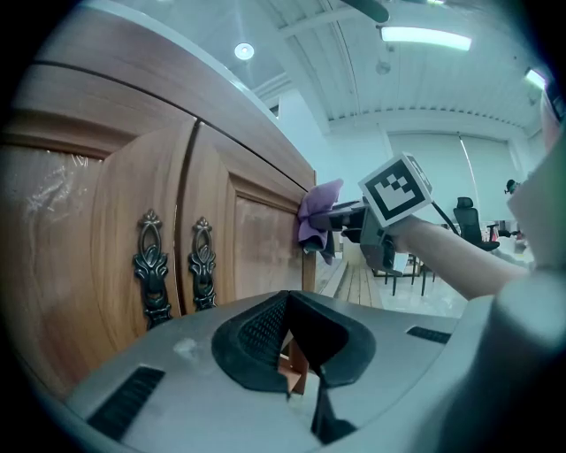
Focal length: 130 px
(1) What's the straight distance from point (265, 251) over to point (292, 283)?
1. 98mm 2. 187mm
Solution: 1. 98mm
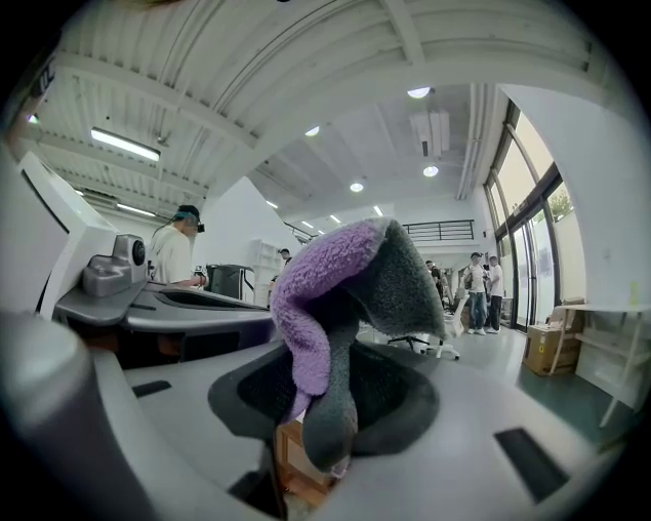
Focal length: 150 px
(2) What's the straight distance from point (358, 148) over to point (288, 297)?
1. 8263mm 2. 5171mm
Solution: 2. 5171mm
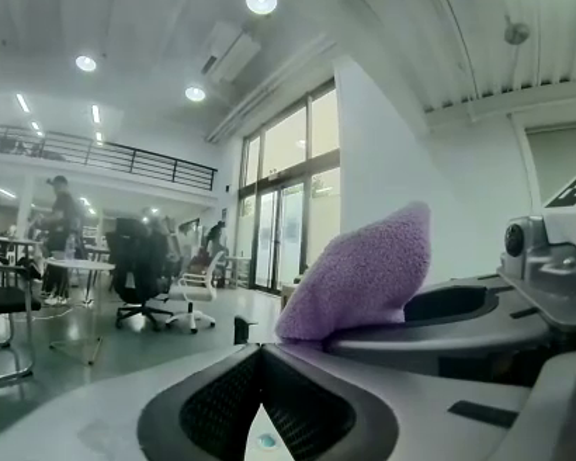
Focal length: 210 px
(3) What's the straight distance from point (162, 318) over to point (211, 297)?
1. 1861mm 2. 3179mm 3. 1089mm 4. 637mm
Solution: 4. 637mm
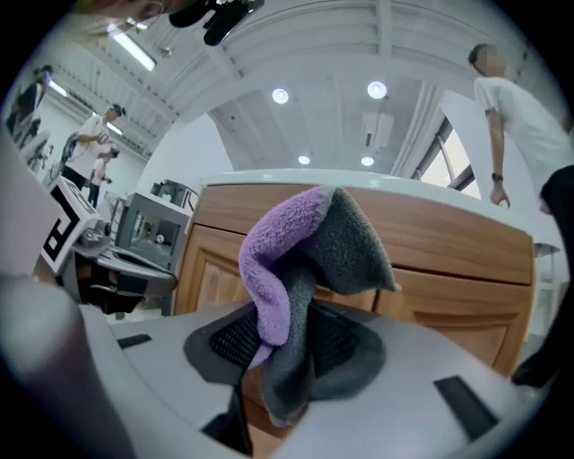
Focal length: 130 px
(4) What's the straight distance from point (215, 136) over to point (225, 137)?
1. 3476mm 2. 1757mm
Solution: 2. 1757mm
